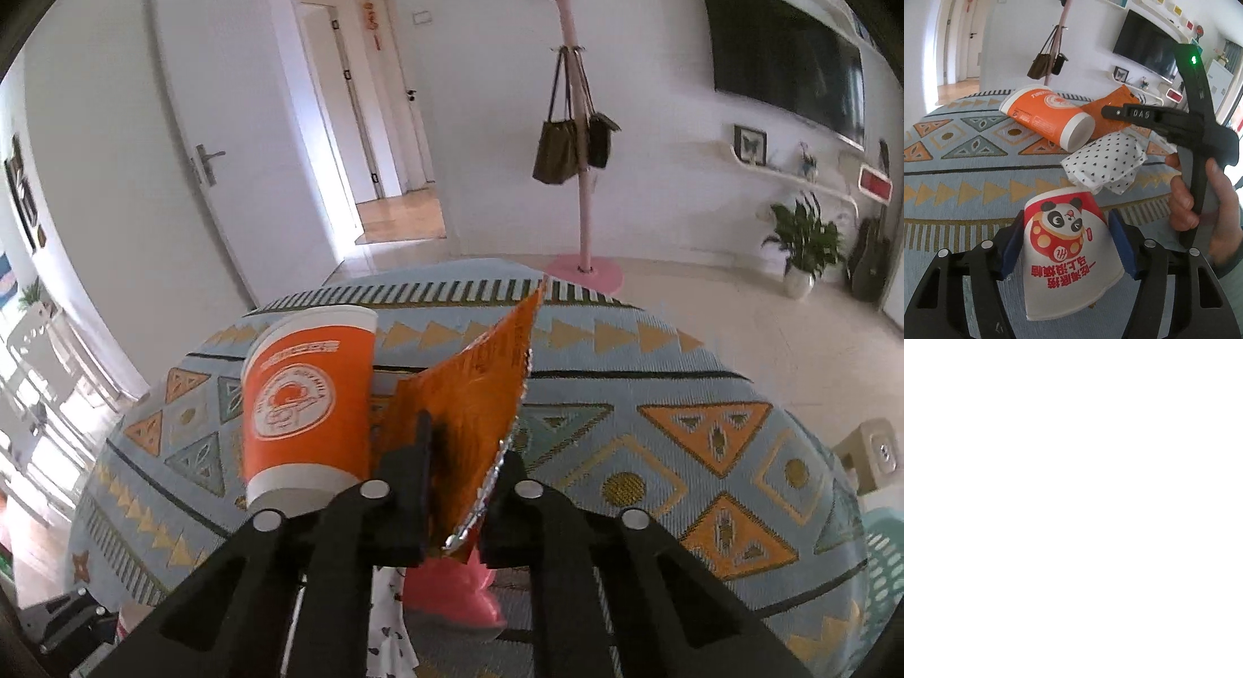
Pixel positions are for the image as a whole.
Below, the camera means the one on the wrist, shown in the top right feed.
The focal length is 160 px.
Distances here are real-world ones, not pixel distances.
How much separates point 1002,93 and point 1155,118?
285 mm

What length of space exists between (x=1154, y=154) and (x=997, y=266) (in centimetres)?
28.9

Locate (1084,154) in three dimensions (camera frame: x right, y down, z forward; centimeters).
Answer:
(1.3, -1.8, 18.1)

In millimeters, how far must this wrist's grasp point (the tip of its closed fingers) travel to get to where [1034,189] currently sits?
48

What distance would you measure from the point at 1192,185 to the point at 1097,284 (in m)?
0.13

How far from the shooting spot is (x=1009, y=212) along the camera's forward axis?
0.13 m

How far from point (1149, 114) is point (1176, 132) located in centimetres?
3.2

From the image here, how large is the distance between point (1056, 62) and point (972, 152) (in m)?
1.41

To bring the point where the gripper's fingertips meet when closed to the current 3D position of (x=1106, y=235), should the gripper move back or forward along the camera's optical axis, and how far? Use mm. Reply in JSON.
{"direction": "back", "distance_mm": 29}

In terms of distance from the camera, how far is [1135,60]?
4.850 feet

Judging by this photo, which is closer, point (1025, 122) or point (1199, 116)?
point (1199, 116)

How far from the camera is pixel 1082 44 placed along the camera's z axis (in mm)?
1293

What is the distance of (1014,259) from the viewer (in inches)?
2.99

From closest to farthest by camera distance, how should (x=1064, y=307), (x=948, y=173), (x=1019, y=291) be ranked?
(x=1064, y=307) < (x=1019, y=291) < (x=948, y=173)

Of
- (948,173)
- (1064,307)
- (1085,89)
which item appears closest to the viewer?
(1064,307)

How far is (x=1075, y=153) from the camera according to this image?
18.7cm

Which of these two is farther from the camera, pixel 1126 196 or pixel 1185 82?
pixel 1126 196

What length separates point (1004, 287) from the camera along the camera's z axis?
0.09 metres

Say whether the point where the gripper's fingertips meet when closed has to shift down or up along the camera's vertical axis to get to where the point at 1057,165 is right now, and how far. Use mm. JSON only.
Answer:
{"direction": "up", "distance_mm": 43}

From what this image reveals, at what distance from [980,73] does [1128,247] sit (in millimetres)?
1854

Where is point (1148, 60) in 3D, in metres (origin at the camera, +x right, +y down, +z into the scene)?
(0.937, -1.341, 1.483)

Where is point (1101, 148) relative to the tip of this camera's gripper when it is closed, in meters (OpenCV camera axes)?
(0.036, -0.061, 0.048)

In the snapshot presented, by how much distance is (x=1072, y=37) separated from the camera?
3.962ft

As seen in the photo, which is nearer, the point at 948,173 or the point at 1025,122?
the point at 948,173

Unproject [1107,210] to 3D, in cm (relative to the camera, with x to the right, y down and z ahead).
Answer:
(3.6, 4.3, 16.3)

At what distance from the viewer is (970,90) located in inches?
75.78

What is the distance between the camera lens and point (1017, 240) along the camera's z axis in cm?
8.4
